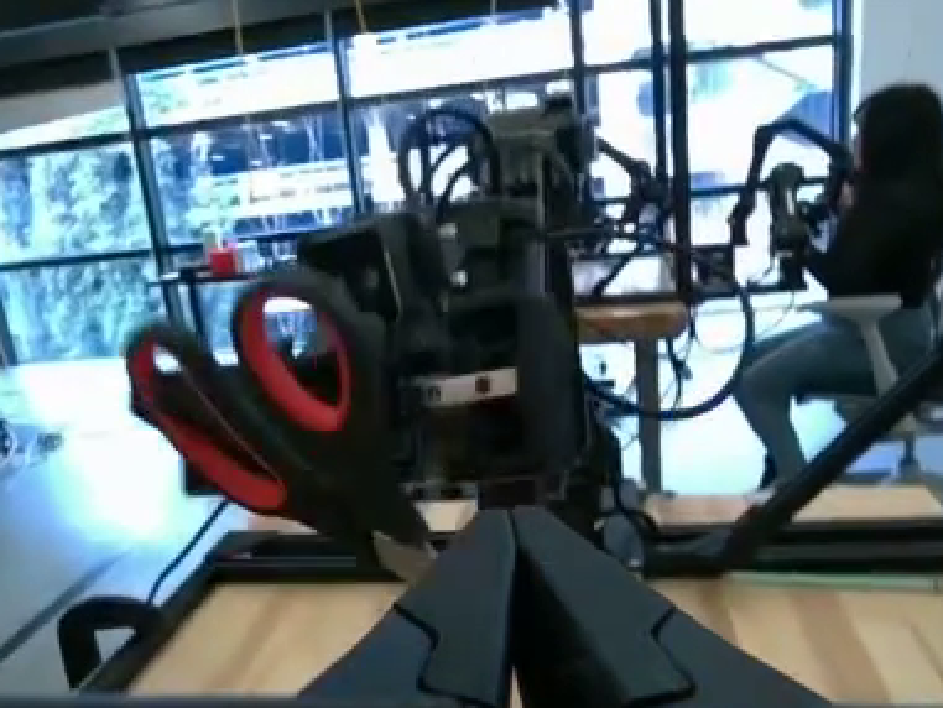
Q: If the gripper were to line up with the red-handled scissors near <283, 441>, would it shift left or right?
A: left
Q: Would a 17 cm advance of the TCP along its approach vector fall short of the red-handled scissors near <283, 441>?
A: no
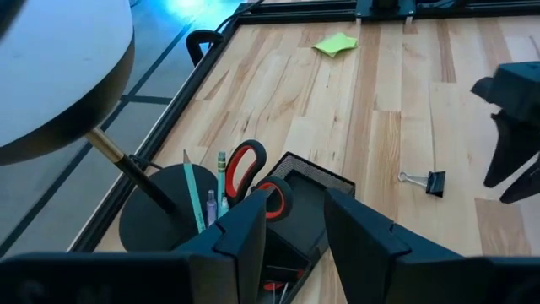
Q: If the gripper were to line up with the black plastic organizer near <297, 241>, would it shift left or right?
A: right
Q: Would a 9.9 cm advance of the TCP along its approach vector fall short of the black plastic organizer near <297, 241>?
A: yes
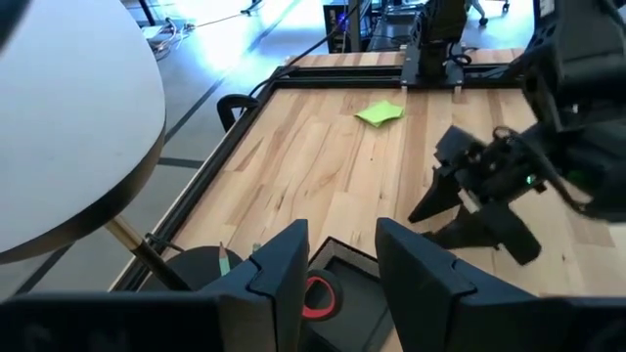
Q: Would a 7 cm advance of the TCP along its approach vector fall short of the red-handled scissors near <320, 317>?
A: yes
